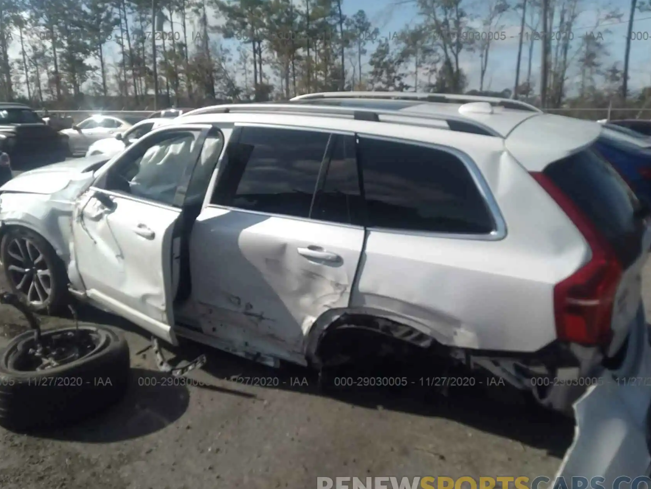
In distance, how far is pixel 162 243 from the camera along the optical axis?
3649 millimetres

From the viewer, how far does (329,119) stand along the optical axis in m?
3.62

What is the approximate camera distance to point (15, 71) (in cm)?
4714

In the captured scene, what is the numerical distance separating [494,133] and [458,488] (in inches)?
70.9

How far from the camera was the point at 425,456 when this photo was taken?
319cm

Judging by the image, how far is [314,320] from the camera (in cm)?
345

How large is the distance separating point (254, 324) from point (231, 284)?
29cm

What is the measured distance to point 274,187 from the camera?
3.70m

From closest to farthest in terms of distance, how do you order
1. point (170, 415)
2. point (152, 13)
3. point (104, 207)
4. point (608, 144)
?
point (170, 415)
point (104, 207)
point (608, 144)
point (152, 13)

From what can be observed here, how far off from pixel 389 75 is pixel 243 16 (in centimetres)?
1025

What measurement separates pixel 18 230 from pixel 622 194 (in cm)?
444

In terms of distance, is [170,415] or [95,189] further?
[95,189]

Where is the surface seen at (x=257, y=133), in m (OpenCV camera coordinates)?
(-0.43, -0.70, 3.84)

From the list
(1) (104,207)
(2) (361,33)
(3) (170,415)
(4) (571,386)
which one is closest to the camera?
(4) (571,386)

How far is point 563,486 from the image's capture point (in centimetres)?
257

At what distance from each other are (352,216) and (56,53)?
4856 cm

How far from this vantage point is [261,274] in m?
3.58

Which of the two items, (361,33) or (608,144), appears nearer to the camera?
(608,144)

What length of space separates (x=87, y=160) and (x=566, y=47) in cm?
3248

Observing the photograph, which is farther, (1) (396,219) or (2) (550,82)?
(2) (550,82)

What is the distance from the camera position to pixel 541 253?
2.85 metres

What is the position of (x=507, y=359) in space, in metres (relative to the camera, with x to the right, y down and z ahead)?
(0.89, 0.56, 2.97)

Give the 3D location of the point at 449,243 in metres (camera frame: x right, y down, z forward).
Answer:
(0.63, -0.01, 3.06)
